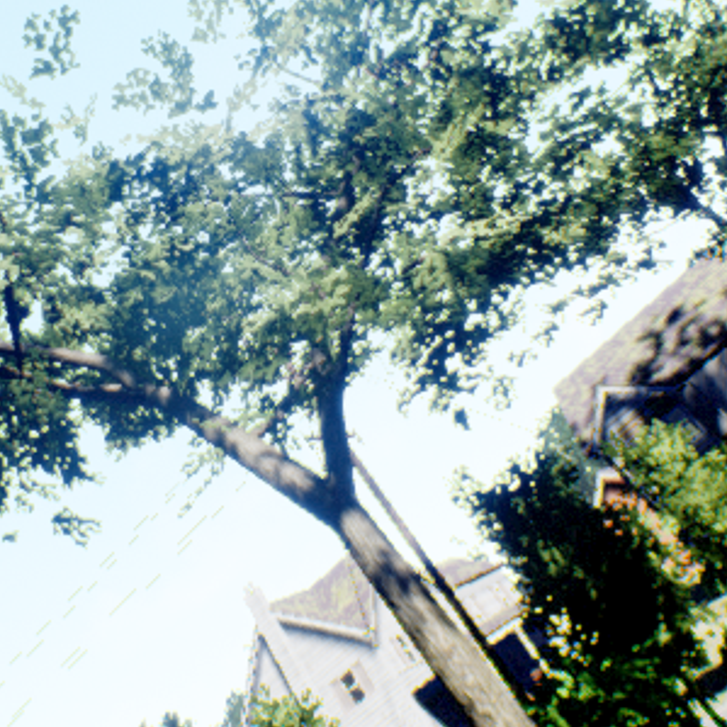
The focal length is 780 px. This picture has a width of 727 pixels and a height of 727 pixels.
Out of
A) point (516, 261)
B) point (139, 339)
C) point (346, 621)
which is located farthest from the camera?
point (346, 621)

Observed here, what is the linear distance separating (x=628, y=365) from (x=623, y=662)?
114ft

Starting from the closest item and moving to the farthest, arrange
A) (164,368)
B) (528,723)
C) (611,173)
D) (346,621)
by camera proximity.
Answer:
(528,723) → (164,368) → (611,173) → (346,621)

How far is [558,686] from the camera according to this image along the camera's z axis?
12295mm

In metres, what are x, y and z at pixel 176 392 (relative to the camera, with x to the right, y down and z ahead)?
(-2.53, 0.34, 10.30)

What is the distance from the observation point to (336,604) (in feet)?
162

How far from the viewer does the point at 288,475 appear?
30.0ft

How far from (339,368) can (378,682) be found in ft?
130

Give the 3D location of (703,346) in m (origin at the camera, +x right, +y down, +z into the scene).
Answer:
(15.88, -1.43, 41.70)

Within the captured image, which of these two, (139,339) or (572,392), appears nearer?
(139,339)

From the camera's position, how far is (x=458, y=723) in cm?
4668

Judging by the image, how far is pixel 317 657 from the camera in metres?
47.0

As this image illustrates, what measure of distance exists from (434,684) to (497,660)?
1262 inches

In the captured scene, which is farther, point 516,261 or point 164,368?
point 164,368

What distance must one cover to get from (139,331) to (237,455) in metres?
2.69

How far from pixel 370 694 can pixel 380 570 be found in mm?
39757

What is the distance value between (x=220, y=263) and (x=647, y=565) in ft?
28.1

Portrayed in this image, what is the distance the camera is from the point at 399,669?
4553 cm

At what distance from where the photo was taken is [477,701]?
313 inches

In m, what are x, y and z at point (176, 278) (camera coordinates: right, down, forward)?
(-3.11, -1.42, 12.42)

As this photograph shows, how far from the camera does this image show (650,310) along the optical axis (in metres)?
47.0

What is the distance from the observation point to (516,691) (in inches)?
659

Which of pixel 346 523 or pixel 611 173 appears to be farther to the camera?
pixel 611 173
